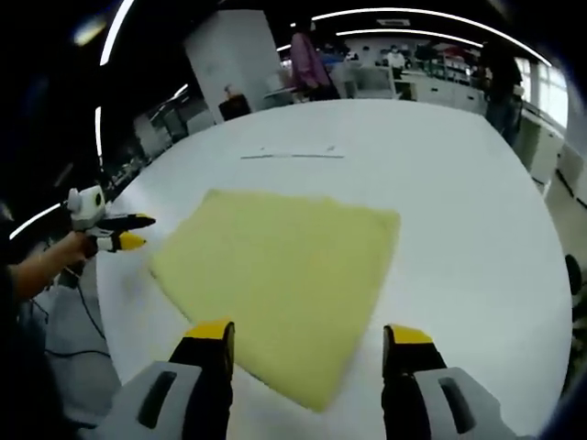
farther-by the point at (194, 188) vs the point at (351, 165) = 12.7 cm
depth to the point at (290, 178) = 33.8 cm
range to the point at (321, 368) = 13.2 cm
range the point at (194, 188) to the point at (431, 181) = 52.7 cm
